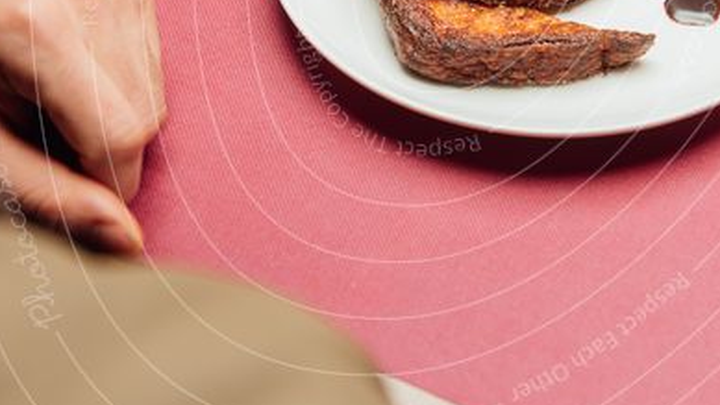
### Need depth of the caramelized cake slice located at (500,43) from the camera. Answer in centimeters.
87.8

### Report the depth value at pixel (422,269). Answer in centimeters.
84.3

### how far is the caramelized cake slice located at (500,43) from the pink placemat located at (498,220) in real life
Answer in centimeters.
7.5

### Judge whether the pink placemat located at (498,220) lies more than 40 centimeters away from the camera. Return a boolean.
true

